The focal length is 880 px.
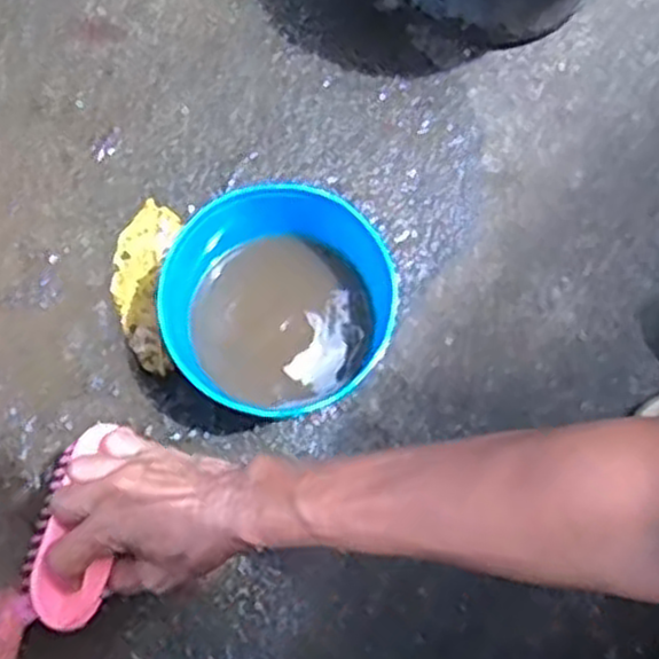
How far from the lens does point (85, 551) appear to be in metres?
0.492

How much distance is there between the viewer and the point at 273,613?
0.656 metres

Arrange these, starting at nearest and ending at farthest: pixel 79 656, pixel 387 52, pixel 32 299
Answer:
pixel 79 656 → pixel 32 299 → pixel 387 52

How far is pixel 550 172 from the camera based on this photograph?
756mm

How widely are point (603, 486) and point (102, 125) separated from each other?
1.855 ft

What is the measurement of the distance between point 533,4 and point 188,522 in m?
0.495

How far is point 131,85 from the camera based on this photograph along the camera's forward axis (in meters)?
0.771

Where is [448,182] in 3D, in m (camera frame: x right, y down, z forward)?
(0.101, -0.126, 0.753)

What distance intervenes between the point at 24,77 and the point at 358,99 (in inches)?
11.91

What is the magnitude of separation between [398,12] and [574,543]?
0.570m

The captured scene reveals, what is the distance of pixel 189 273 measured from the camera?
0.616 metres

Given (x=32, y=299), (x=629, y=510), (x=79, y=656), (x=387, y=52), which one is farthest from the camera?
(x=387, y=52)

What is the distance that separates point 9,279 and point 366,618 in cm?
38.9

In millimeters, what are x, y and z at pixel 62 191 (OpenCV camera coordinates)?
(-230, -119, 743)

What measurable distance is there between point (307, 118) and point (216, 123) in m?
0.081

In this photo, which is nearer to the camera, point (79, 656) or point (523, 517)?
point (523, 517)

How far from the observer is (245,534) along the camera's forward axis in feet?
1.532

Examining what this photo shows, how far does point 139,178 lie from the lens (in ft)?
2.450

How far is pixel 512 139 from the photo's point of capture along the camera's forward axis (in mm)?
758

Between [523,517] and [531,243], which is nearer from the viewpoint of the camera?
[523,517]

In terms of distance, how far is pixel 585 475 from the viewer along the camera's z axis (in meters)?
0.351

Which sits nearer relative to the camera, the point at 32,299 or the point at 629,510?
the point at 629,510

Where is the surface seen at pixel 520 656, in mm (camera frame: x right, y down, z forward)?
(135, 231, 655)
